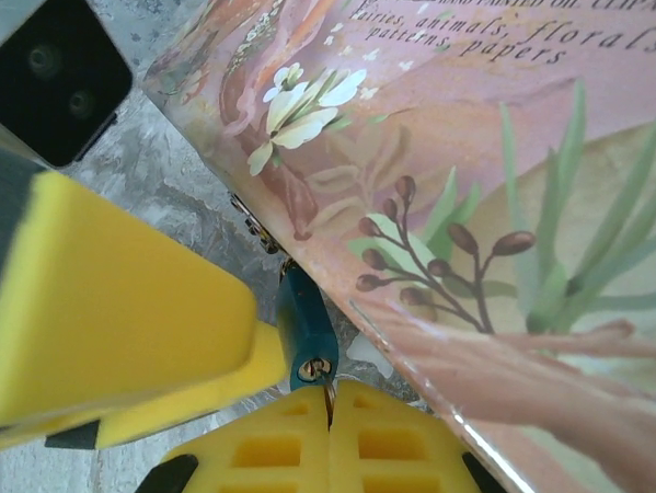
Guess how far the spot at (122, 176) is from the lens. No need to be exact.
40 centimeters
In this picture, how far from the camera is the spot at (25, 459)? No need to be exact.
27 centimeters
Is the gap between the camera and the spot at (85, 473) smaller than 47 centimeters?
yes
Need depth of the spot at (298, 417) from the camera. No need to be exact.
8 centimeters
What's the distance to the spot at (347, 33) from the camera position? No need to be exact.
10 centimeters
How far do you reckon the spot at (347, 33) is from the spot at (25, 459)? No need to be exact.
32 centimeters
